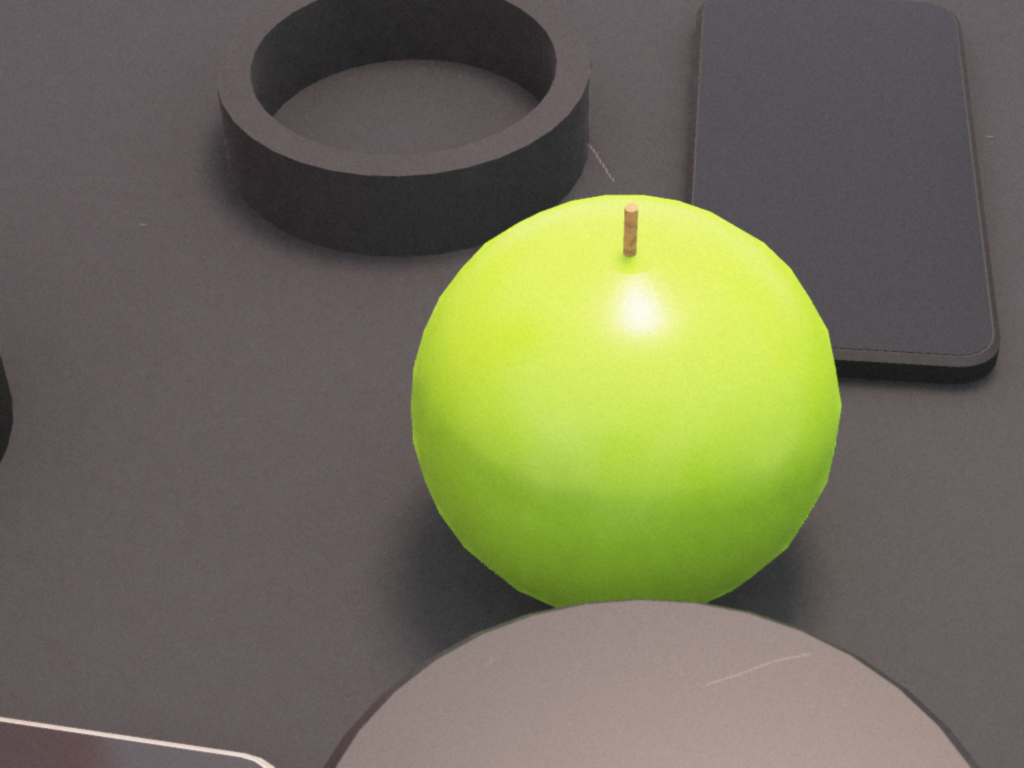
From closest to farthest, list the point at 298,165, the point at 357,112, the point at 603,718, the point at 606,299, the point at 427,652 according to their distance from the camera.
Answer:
the point at 603,718
the point at 606,299
the point at 427,652
the point at 298,165
the point at 357,112

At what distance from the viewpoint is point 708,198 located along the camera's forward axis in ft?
1.50

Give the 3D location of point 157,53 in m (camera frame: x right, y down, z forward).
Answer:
(-0.097, -0.090, 0.520)

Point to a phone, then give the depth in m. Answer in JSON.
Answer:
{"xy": [853, 173], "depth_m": 0.463}

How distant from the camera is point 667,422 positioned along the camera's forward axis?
32.3 cm

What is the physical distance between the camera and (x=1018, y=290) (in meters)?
0.44

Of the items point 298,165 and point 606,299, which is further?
point 298,165

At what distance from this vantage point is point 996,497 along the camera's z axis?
1.295ft

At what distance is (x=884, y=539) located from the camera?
387 mm

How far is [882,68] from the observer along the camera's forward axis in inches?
19.50

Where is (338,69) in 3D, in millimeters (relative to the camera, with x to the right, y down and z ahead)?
(-47, -85, 511)

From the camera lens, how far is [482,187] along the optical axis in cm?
44.6

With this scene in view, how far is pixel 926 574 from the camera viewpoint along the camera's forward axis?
0.38 meters

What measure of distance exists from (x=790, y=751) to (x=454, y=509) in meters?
0.15

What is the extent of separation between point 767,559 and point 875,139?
0.16 metres

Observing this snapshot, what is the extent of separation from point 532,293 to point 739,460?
0.152ft

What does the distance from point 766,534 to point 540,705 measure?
0.14 m

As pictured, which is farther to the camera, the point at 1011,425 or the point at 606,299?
the point at 1011,425
